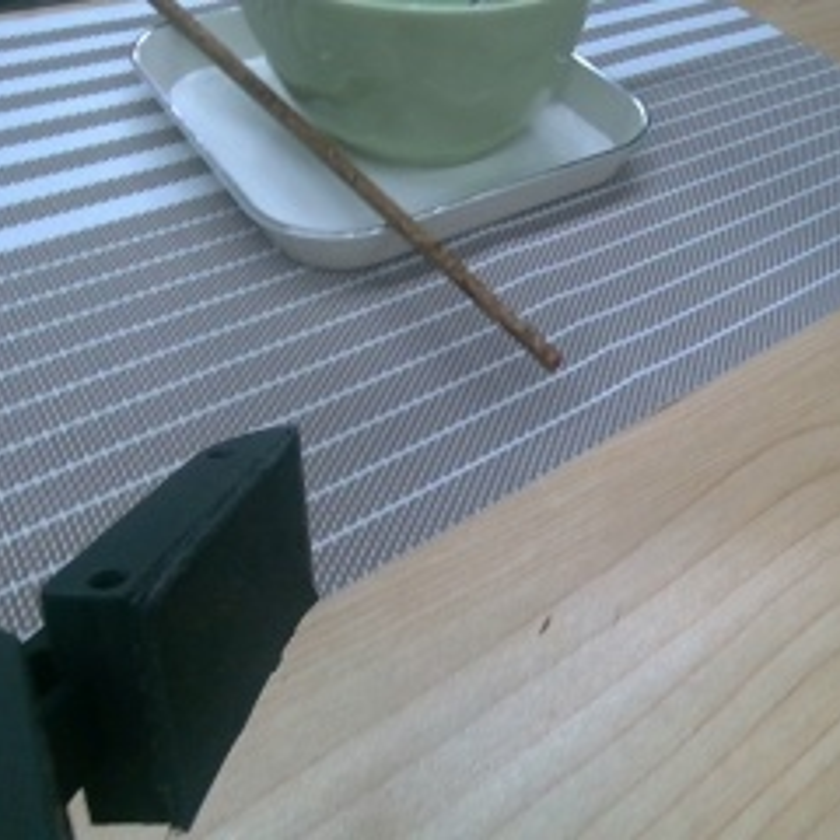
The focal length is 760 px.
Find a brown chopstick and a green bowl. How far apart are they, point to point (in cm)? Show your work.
Brown chopstick: pixel (327, 148), depth ≈ 23.3 cm
Green bowl: pixel (418, 78), depth ≈ 22.5 cm
Gap in the image plane ≈ 3.4 cm
Depth gap = 23.3 − 22.5 = 0.8 cm
Total distance = √(gap in the image plane² + depth gap²) = √(3.4² + 0.8²) = 3.5 cm
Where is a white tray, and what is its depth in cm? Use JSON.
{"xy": [292, 201], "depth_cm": 24.9}
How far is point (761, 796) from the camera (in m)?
0.152
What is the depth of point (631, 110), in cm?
28.5
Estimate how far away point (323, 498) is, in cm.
18.4
